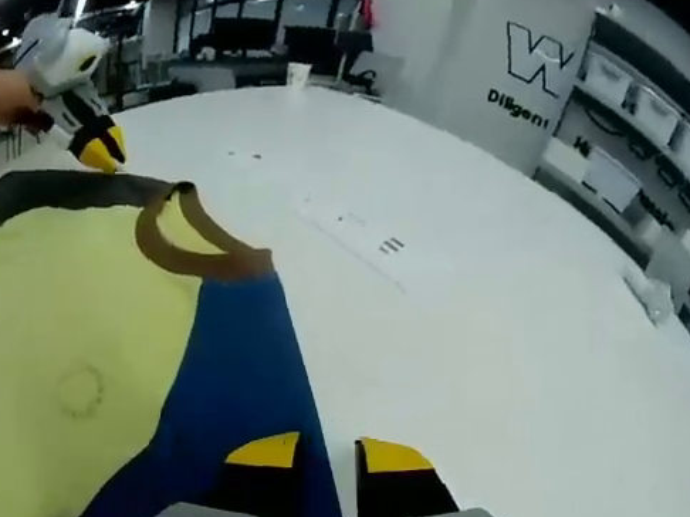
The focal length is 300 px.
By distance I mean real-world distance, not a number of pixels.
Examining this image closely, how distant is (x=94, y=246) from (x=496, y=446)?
30.5cm

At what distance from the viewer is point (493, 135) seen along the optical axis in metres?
2.018

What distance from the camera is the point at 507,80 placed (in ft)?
5.730

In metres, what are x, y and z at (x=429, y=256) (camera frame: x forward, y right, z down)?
(0.249, 0.071, -0.003)

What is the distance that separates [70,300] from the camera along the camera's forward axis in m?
0.131

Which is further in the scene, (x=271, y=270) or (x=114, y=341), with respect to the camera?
(x=271, y=270)

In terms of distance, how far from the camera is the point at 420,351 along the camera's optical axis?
171 millimetres

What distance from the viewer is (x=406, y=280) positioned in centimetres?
21.8

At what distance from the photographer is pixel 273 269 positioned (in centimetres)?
19.5

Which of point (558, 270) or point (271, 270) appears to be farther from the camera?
point (558, 270)

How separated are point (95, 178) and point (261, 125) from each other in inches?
10.67

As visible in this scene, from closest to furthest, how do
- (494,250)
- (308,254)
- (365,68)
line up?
(308,254)
(494,250)
(365,68)

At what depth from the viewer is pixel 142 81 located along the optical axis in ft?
11.579

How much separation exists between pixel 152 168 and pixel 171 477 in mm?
323

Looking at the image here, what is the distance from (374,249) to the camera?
0.783 ft

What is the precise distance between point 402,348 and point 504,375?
0.076m

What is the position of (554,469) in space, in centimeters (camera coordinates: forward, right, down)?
(11.8, 13.6, 12.3)

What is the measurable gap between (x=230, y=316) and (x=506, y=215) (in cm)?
37.7

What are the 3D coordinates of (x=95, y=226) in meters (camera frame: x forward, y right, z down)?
(0.189, -0.207, -0.036)

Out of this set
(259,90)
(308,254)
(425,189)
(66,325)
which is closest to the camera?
(66,325)

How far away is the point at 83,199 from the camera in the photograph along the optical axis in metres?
0.218

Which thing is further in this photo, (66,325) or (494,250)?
(494,250)

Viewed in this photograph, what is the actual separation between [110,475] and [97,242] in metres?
0.174
